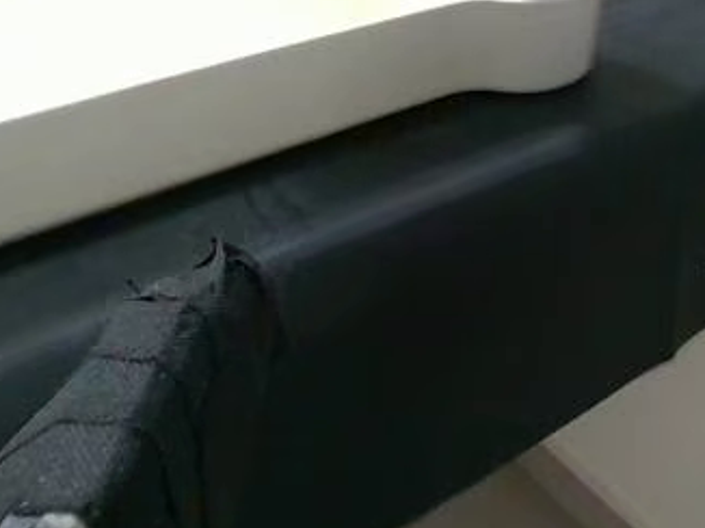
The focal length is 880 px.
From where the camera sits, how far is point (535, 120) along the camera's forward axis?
301mm

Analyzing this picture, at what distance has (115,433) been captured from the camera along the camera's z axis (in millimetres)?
71

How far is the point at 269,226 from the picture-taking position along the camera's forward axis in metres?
0.26

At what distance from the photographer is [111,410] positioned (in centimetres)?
7.3

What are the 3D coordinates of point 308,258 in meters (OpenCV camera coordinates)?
(-0.012, -0.002, 0.251)

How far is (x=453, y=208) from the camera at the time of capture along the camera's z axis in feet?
0.89

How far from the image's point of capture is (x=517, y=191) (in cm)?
28.0

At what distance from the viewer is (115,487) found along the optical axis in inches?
2.68

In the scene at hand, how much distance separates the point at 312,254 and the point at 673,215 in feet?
0.49

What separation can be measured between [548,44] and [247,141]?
0.375 feet

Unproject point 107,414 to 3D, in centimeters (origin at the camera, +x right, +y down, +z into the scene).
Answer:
(-1.9, 1.2, 7.3)

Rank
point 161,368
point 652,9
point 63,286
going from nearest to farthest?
point 161,368 < point 63,286 < point 652,9

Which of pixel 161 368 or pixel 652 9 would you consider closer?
pixel 161 368

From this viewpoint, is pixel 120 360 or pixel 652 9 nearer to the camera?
pixel 120 360

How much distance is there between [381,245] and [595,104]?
10.6cm

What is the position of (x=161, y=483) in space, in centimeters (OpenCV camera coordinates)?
(-1.5, 1.7, 7.4)

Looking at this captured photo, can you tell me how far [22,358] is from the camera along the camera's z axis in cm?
23.0

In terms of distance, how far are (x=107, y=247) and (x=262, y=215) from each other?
0.04 m

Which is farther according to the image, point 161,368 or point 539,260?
point 539,260

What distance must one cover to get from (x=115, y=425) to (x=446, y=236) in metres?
0.21

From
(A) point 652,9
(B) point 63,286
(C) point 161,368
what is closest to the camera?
(C) point 161,368

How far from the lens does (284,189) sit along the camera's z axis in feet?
0.91

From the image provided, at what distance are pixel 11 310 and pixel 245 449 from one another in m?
0.17
